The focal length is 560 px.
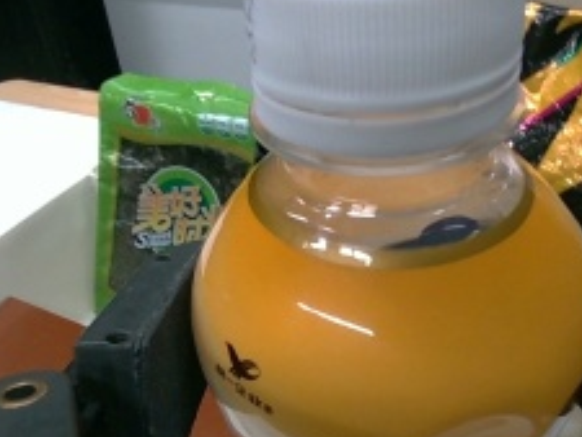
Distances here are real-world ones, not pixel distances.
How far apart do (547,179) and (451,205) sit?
118 millimetres

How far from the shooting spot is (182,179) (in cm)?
29.3

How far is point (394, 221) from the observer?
0.219 feet

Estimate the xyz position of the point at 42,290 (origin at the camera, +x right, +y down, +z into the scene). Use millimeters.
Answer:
(-133, 39, 311)

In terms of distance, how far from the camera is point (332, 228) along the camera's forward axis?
0.068m

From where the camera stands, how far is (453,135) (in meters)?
0.060

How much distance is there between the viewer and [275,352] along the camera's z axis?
68mm

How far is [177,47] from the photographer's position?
1.646 metres

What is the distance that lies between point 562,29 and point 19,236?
26.3cm

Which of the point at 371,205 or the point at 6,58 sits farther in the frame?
the point at 6,58

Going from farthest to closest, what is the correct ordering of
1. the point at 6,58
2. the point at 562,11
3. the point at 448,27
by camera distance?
the point at 6,58 > the point at 562,11 > the point at 448,27

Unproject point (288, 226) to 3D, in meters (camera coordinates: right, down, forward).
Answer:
(0.000, 0.001, 0.072)

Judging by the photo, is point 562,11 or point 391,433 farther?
point 562,11

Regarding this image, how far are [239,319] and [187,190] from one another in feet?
0.743

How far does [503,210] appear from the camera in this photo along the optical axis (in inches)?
2.70

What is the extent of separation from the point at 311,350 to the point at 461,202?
25mm

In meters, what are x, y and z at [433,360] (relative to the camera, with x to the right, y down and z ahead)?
(0.016, 0.016, 0.062)

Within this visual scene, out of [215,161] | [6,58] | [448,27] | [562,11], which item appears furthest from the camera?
[6,58]

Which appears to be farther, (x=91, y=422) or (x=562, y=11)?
(x=562, y=11)

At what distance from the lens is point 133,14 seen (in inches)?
64.07

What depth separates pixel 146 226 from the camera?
306 millimetres

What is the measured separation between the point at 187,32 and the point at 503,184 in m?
1.653

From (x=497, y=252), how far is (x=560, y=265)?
0.42 inches
